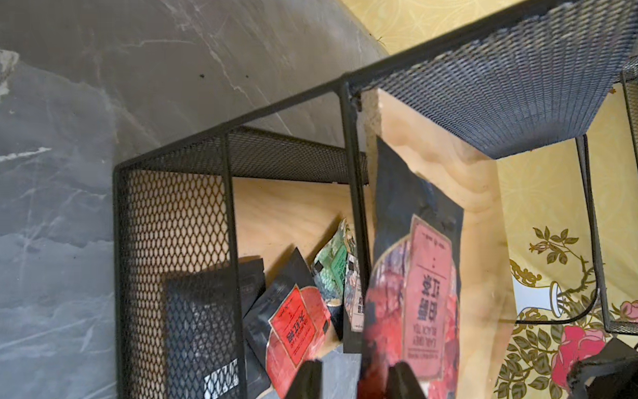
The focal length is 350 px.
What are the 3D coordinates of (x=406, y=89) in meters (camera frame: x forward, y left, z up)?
(0.128, -0.034, 0.039)

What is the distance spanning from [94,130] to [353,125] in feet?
0.524

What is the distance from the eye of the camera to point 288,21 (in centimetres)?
36.0

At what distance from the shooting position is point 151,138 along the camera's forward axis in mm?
230

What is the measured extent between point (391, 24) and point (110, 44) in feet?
1.494

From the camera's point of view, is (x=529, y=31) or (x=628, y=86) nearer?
(x=529, y=31)

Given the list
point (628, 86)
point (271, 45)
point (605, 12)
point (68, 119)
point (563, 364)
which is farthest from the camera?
point (563, 364)

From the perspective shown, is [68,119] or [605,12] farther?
[68,119]

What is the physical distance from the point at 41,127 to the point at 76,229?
50mm

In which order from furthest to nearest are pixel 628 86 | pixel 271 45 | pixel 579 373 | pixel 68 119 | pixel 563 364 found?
pixel 563 364, pixel 628 86, pixel 271 45, pixel 579 373, pixel 68 119

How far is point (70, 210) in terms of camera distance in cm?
19.1

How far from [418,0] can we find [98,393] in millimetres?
550

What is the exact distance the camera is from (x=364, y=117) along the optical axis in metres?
0.122

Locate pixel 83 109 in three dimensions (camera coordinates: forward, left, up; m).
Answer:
(0.200, 0.127, 0.047)

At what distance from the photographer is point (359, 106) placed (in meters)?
0.124

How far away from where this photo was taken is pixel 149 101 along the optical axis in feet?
0.756

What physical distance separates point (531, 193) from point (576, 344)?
0.978 feet

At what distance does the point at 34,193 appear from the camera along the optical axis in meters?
0.180

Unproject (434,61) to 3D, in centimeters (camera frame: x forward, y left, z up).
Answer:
(10.6, -3.7, 4.1)

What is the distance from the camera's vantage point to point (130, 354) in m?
0.202

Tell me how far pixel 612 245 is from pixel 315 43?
0.662 m

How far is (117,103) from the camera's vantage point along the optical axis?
214mm

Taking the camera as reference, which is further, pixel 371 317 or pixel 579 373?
pixel 579 373
